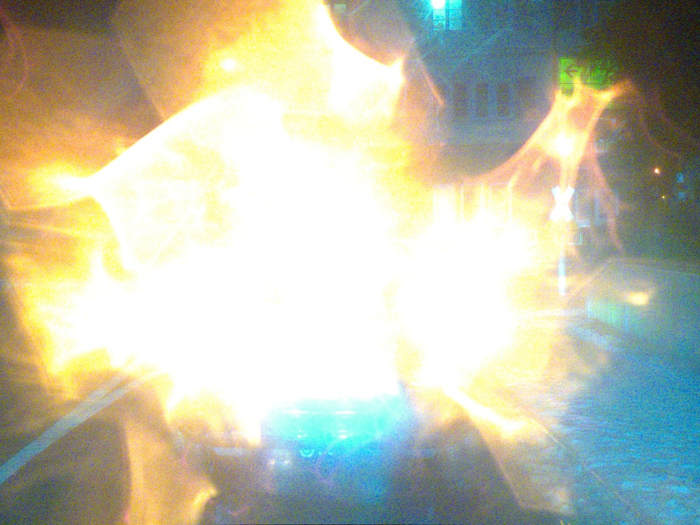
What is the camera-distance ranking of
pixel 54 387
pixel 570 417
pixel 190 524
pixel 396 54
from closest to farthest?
1. pixel 190 524
2. pixel 570 417
3. pixel 54 387
4. pixel 396 54

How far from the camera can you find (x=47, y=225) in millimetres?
54596

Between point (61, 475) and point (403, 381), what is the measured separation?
2421mm

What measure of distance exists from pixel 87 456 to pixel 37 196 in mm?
46202

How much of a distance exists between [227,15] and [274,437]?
47.9 metres

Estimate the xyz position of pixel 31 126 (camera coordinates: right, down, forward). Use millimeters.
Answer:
(-15063, -6405, 70560)

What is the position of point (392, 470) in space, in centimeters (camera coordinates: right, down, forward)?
(23, 111, 803)

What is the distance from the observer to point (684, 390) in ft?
42.5

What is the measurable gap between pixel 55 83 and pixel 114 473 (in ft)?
219

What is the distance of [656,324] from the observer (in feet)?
54.2

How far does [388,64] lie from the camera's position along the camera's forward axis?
53694 millimetres

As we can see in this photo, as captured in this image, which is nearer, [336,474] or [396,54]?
[336,474]

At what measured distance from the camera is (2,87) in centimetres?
7249

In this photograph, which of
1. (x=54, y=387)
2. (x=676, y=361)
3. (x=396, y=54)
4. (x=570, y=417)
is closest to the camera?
(x=570, y=417)

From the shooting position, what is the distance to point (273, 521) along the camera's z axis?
7901 mm

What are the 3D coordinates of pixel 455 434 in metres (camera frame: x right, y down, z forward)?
(0.57, 0.92, 8.04)

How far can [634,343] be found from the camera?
1739 cm

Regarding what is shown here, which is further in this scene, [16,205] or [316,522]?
[16,205]

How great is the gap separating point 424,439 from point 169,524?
1.41m

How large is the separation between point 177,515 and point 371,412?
1.16 m

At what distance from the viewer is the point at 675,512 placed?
7.54 m

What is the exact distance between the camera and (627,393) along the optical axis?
499 inches

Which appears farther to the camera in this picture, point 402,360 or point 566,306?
point 566,306
